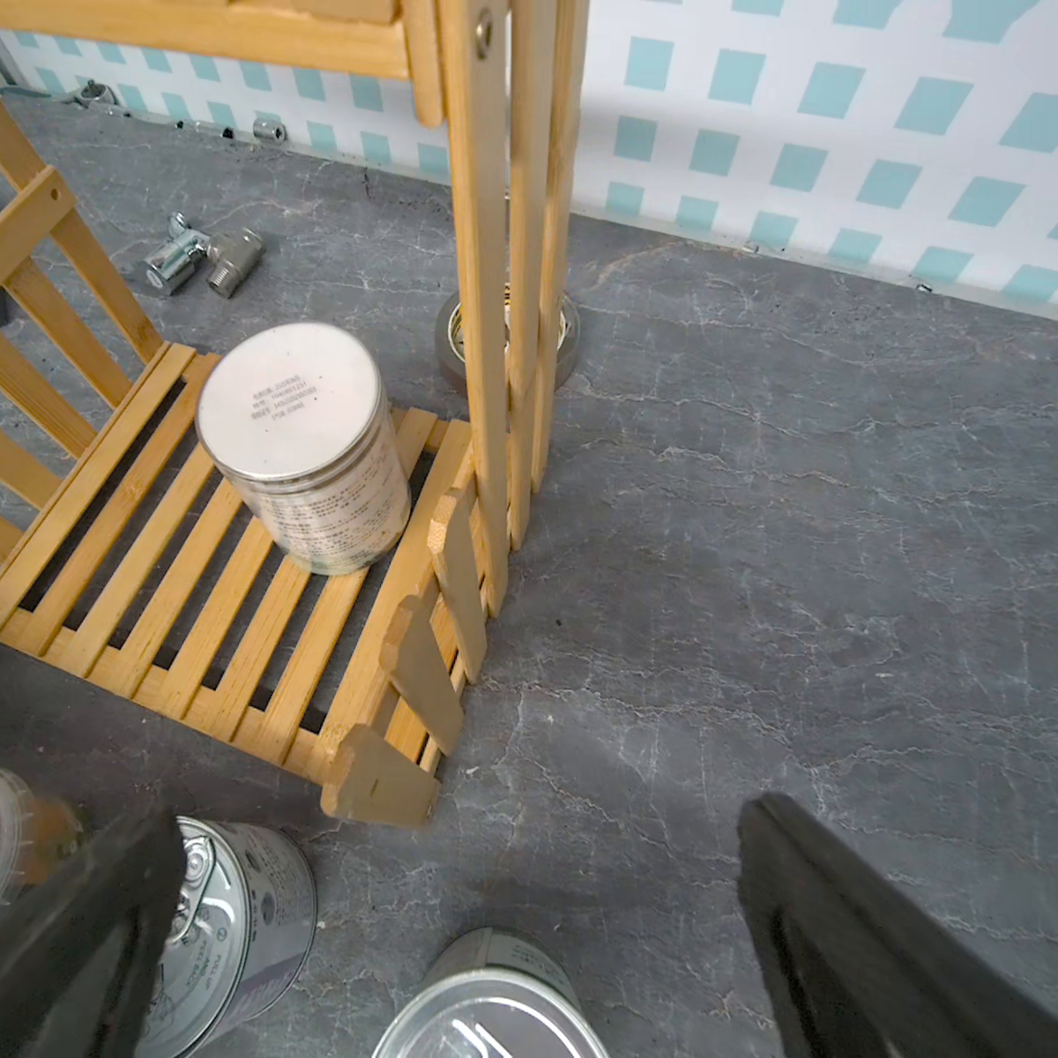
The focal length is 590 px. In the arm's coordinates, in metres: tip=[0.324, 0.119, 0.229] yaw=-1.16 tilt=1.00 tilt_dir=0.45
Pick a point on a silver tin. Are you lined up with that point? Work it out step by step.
Silver tin: pixel (496, 1001)
Where the gripper would land, going straight down: (491, 877)
Offset right in the image: about 0.003 m
Offset up in the image: about -0.031 m
Image right, in the arm's axes = (cos(yaw), sin(yaw)) = (cos(-1.16), sin(-1.16)) = (0.399, -0.917)
Image up, in the arm's axes = (-sin(yaw), cos(yaw)) = (0.917, 0.399)
Move = offset right * image right + offset up * image up = 0.003 * (0.399, -0.917) + (-0.031) * (0.917, 0.399) = (-0.027, -0.015) m
Goal = tip + move = (0.324, 0.119) + (-0.027, -0.015) = (0.297, 0.104) m
Distance to move = sqrt((-0.027)^2 + (-0.015)^2) = 0.031 m
Lined up (within 0.02 m)? 0.031 >= 0.02, so no
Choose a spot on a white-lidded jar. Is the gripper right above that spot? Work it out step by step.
White-lidded jar: pixel (296, 428)
Where the gripper would land, going straight down: (491, 877)
Offset right in the image: about -0.081 m
Offset up in the image: about 0.161 m
Image right, in the arm's axes = (cos(yaw), sin(yaw)) = (cos(-1.16), sin(-1.16)) = (0.399, -0.917)
Image up, in the arm's axes = (-sin(yaw), cos(yaw)) = (0.917, 0.399)
Move = offset right * image right + offset up * image up = -0.081 * (0.399, -0.917) + 0.161 * (0.917, 0.399) = (0.115, 0.139) m
Goal = tip + move = (0.324, 0.119) + (0.115, 0.139) = (0.439, 0.258) m
Distance to move = sqrt(0.115^2 + 0.139^2) = 0.180 m
Lined up (within 0.02 m)? 0.180 >= 0.02, so no
